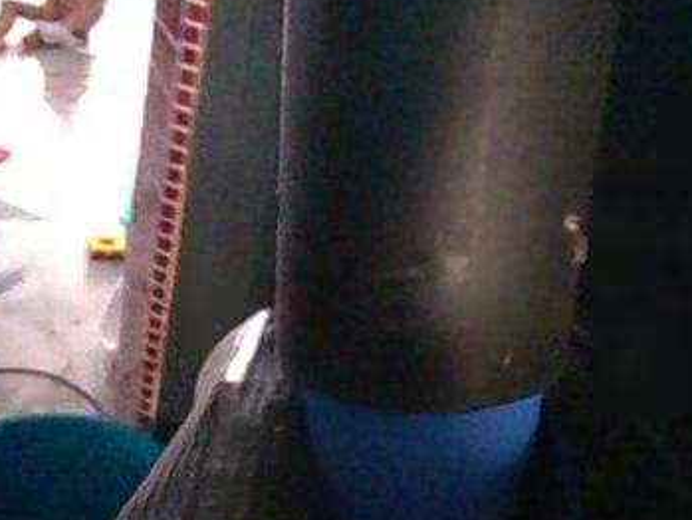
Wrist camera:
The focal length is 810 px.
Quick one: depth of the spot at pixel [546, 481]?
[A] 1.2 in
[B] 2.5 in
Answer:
B
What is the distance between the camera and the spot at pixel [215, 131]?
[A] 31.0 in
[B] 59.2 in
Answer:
A
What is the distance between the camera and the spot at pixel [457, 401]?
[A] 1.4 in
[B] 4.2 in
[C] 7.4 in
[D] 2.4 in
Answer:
D
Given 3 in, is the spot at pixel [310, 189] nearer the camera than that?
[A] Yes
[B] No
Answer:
A
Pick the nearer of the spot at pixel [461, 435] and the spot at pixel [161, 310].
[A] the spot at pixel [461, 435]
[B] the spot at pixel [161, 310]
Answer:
A
